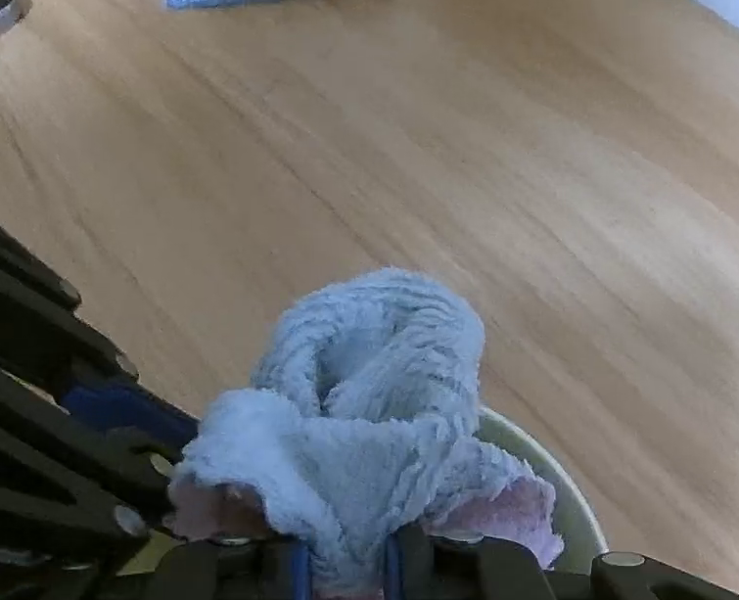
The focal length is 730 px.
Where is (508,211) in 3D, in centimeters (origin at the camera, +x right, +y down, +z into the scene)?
(5.5, -3.5, 28.5)

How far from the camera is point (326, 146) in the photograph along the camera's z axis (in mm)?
308

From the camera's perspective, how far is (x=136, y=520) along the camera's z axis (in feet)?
0.39

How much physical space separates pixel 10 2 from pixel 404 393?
391 millimetres

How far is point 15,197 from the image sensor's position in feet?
1.01

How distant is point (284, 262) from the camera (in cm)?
27.8

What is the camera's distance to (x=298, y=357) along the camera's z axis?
0.445 ft

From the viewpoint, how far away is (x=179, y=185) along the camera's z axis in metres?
0.30

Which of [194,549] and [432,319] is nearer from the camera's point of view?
[194,549]

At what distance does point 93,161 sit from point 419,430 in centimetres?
25.4

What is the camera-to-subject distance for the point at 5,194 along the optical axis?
308 millimetres

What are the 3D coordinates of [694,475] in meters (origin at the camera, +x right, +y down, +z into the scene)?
(0.111, 0.058, 0.224)

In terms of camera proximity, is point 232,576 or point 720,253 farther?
point 720,253

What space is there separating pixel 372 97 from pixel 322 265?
95mm

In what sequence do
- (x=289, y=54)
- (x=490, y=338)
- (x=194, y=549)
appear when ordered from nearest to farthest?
(x=194, y=549), (x=490, y=338), (x=289, y=54)

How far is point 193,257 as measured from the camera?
11.09 inches

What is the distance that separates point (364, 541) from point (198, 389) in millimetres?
151

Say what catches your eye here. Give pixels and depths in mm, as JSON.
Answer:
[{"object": "bunched light-blue cloth", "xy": [369, 420], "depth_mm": 126}]
